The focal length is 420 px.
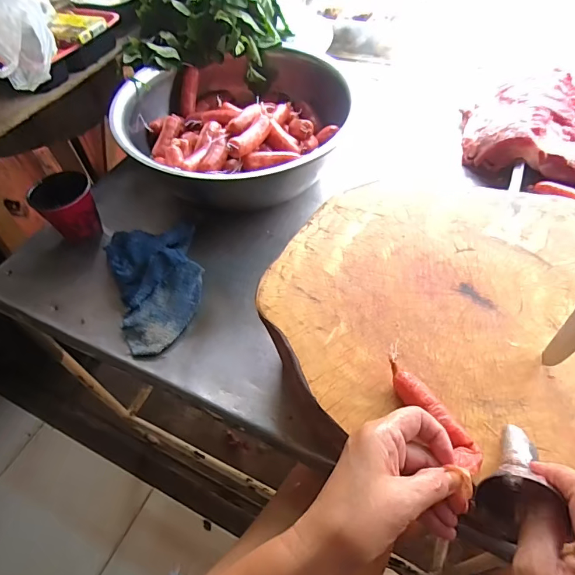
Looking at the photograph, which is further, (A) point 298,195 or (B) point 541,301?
(A) point 298,195

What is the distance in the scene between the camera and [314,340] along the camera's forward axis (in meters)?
0.420

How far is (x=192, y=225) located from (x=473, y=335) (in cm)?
41.9

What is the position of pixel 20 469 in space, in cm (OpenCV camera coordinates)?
(-70.4, 47.9, 111.0)

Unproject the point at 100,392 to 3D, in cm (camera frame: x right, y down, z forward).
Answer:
(-39.6, 22.3, 89.2)

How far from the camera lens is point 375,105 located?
31.99 inches

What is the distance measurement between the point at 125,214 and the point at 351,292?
47.0 cm

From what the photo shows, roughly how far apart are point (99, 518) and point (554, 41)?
4.898ft

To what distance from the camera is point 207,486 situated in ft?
3.403

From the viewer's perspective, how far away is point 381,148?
764 mm

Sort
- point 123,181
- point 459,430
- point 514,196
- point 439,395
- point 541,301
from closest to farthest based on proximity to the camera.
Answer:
point 459,430 < point 439,395 < point 541,301 < point 514,196 < point 123,181

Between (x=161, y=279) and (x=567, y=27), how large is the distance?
975mm

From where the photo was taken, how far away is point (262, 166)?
576 millimetres

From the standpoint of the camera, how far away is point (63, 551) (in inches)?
38.72

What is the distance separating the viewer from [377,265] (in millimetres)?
470

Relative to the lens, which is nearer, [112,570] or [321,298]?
[321,298]

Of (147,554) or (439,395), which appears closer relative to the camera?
(439,395)

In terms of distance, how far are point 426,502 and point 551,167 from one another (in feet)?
1.881

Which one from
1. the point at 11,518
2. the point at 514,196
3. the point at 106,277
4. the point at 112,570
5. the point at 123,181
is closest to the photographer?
the point at 514,196

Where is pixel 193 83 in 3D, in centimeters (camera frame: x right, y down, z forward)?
(-16.4, -35.5, 73.3)

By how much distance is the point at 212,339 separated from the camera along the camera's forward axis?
1.788 ft

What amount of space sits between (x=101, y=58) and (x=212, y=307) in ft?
1.609

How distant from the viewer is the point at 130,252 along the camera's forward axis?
0.586 meters
